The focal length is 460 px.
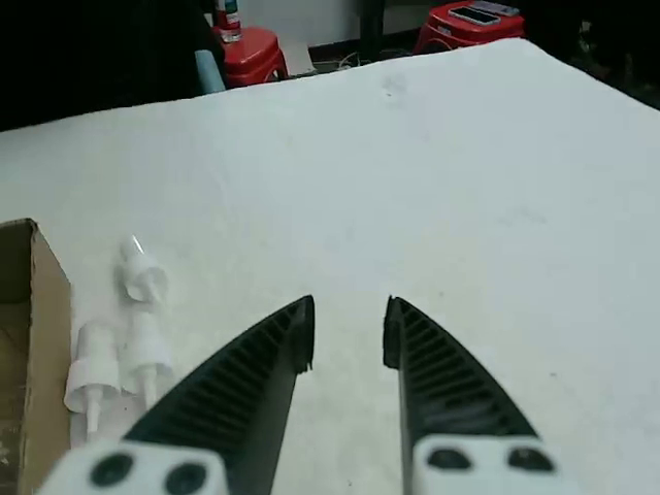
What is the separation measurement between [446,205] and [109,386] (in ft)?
0.935

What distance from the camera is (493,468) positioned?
0.237 ft

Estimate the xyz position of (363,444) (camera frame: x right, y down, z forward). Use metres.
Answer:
(0.013, 0.108, 0.255)

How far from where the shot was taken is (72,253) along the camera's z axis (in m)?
0.356

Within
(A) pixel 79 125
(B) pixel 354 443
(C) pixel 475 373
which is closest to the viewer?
(C) pixel 475 373

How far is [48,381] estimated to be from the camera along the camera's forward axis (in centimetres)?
24.0

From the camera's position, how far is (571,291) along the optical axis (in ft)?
1.078

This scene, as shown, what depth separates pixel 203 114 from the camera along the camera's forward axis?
52.0cm

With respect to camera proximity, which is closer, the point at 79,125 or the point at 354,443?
the point at 354,443

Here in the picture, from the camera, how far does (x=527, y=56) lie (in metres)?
0.635

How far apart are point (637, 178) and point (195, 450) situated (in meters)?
0.465

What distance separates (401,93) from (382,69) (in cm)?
6.4

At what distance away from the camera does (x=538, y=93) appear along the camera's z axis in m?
0.555

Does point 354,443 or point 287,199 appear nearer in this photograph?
point 354,443

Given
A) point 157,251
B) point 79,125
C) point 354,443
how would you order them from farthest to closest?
point 79,125 → point 157,251 → point 354,443

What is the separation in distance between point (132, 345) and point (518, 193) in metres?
0.329

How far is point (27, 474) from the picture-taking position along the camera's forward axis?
18.6 centimetres

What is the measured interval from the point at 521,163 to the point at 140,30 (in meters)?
0.471

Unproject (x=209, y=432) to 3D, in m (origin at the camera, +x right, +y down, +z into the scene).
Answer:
(-0.023, 0.033, 0.082)

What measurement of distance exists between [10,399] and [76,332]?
0.053 meters

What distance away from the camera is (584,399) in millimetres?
270

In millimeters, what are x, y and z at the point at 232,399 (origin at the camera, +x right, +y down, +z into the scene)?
(-21, 30, 91)

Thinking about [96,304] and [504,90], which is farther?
[504,90]
